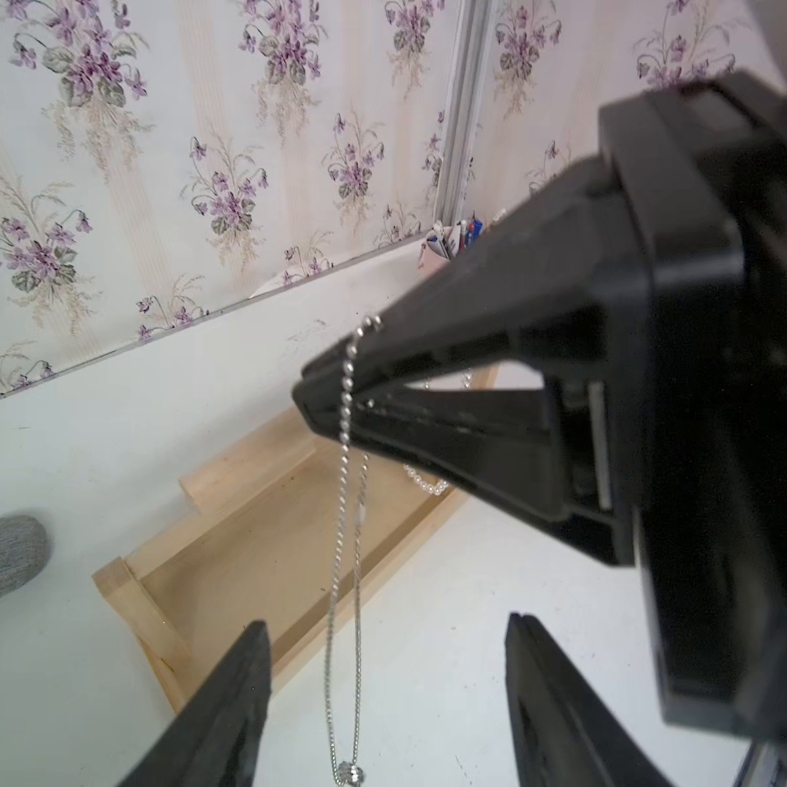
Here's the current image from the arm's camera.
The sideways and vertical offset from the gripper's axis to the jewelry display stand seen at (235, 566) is 14.6 centimetres to the left and 22.9 centimetres down.
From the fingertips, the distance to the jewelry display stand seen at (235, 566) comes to 35.4 centimetres.
